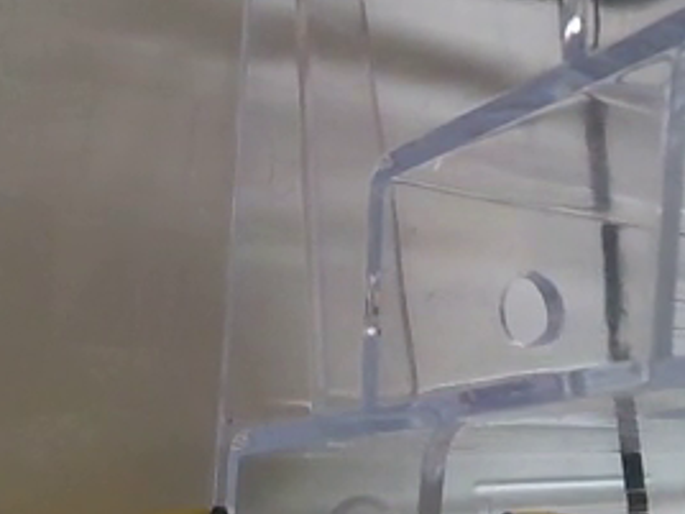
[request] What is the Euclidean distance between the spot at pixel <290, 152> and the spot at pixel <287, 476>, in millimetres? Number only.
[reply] 34
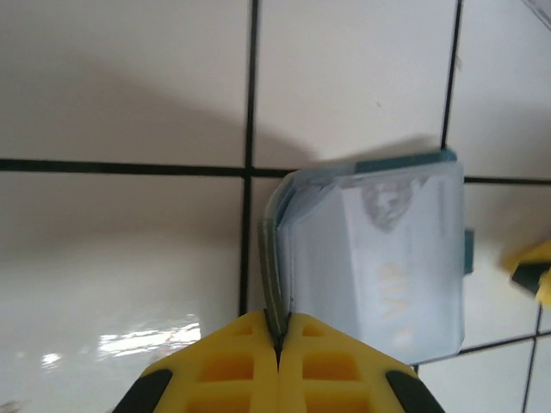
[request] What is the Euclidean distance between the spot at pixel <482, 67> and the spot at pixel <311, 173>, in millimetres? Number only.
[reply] 108
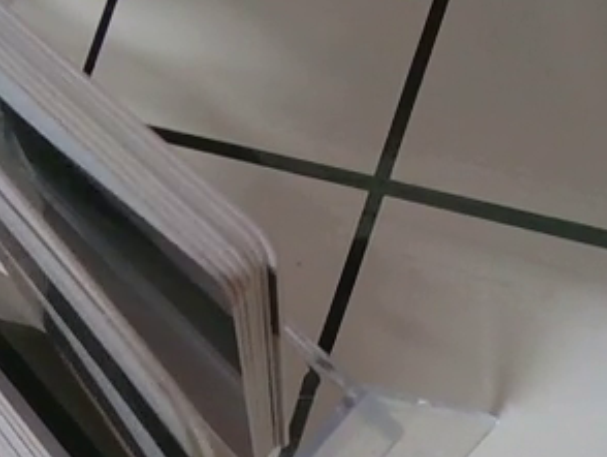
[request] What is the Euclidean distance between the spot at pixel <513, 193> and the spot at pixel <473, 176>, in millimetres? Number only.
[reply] 10
